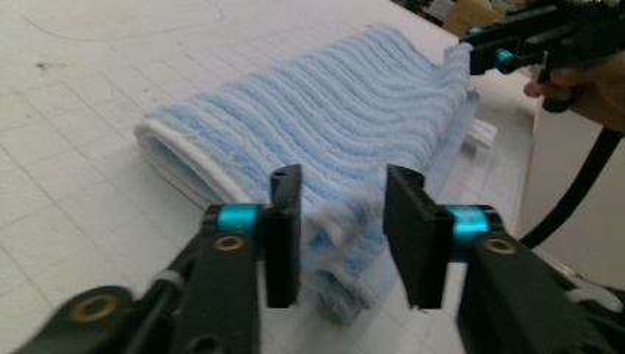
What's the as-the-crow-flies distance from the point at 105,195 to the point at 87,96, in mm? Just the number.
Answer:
68
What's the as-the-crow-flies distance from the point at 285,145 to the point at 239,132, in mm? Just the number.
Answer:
26
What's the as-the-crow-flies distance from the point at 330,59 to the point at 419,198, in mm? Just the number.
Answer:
163
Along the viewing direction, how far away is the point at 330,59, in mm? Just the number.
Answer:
220
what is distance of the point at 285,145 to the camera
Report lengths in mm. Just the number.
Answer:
163
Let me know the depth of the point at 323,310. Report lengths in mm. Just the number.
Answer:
115
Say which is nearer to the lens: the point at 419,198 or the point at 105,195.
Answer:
point at 419,198
